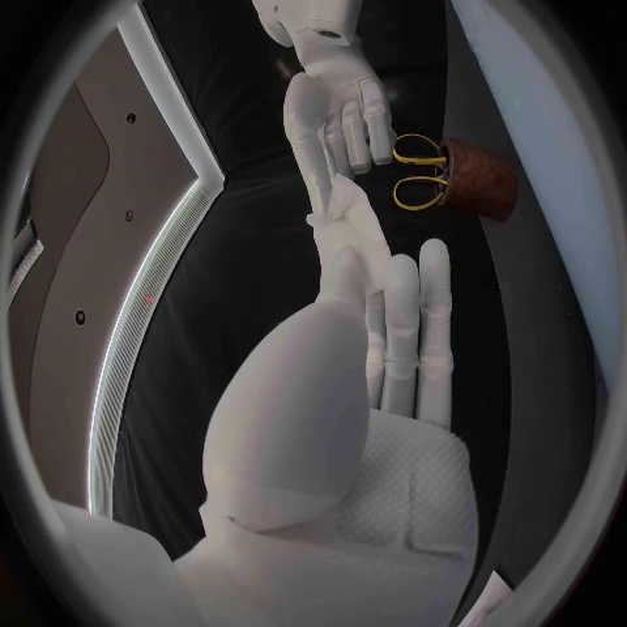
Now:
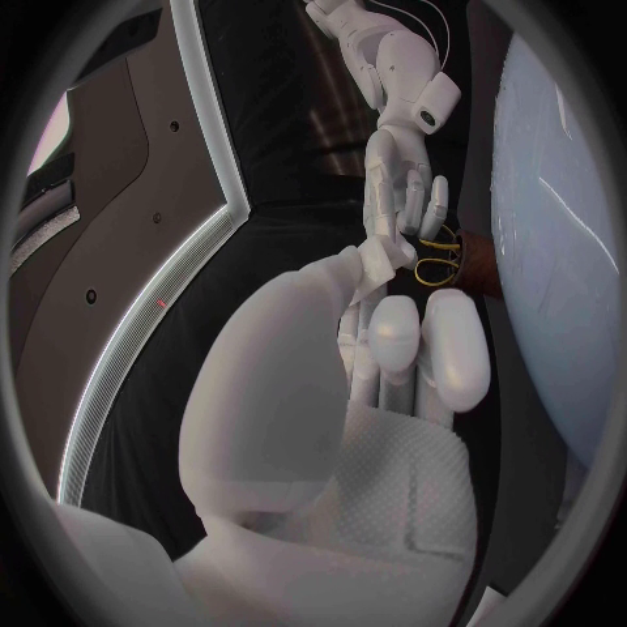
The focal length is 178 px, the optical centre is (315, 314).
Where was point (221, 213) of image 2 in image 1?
[194, 189]
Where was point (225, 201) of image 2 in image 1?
[196, 176]
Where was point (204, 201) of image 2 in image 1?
[175, 183]
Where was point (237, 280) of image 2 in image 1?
[218, 252]
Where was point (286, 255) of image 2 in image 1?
[265, 214]
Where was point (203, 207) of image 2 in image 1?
[174, 189]
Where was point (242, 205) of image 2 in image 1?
[215, 175]
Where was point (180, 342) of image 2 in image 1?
[173, 331]
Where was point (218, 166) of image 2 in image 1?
[184, 143]
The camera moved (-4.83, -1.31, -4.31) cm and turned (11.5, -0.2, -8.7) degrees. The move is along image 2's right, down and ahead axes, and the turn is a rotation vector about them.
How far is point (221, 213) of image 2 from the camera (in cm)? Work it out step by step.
Match in image 1: (194, 189)
Lens distortion: too large to triangulate
Estimated depth ≈ 129.5 cm
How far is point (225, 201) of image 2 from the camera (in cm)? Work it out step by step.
Match in image 1: (196, 176)
Lens distortion: too large to triangulate
Estimated depth ≈ 129.4 cm
